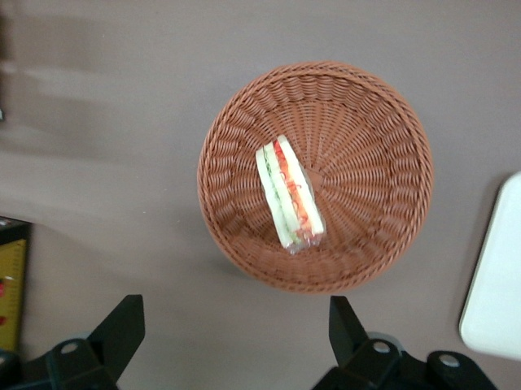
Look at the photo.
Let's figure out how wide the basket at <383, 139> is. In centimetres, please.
29.1 cm
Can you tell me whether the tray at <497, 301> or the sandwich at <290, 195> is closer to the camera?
The sandwich
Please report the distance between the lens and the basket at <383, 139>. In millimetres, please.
421 mm
